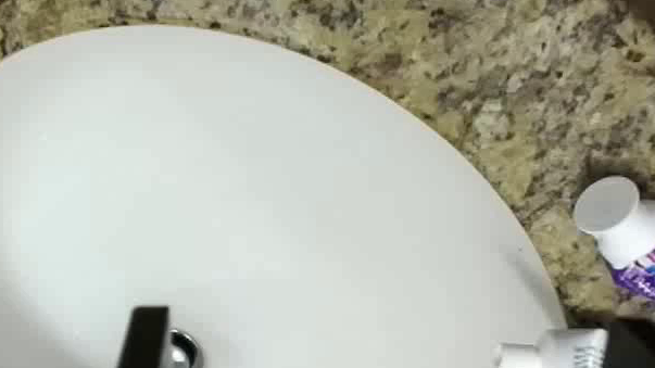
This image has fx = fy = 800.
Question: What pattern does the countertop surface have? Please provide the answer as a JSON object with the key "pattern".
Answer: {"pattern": "speckled"}

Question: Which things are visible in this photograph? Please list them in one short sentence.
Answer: A white sink with a metal drain fitting, a stone countertop, a white-capped item with purple on it, another white object, and dark gripper fingers are visible.

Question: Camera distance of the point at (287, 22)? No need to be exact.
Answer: 39 cm

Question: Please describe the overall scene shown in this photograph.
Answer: The photograph looks down on a smooth white basin with a curved rim, set in a mottled stone countertop. A white-capped item with a purple section rests on the counter at the right. Dark gripper parts are visible along the lower edge, one of them beside a white object at the lower right.

